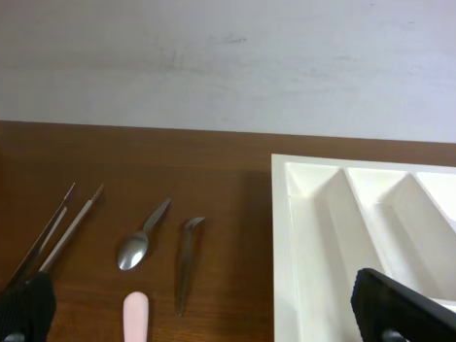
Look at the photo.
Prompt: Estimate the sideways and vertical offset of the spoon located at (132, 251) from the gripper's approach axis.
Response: 78 millimeters left, then 147 millimeters down

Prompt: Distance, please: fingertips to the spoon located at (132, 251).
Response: 256 millimeters

